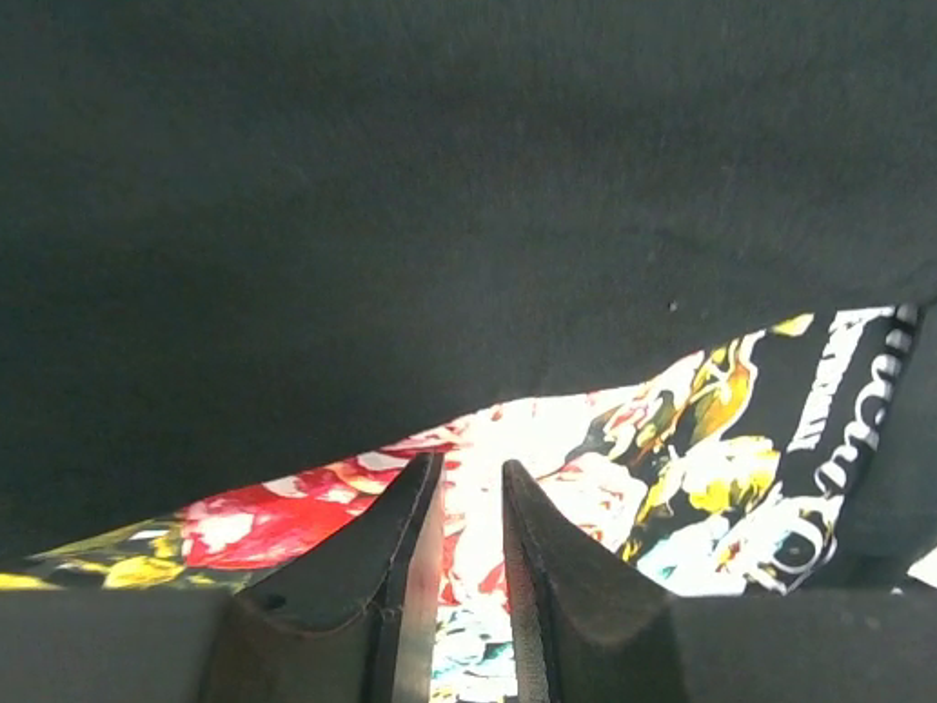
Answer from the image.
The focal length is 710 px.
Q: What is the separation between the fingertips and the black cloth at x=264, y=207?
[A] 69 millimetres [B] 41 millimetres
A: A
